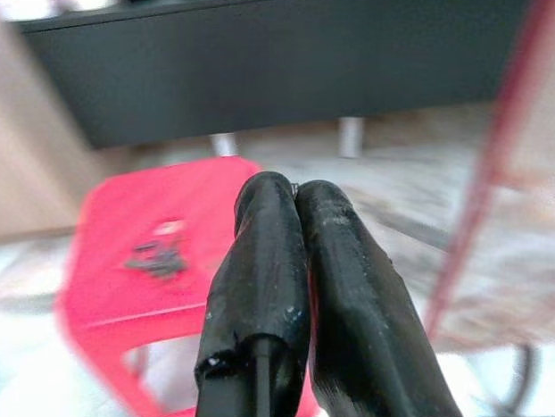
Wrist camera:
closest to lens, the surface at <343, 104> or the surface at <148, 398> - The surface at <148, 398>
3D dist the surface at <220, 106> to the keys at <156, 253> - 54.0 centimetres
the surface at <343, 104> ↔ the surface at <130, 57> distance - 52.0 centimetres
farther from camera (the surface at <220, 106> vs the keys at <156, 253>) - The surface at <220, 106>
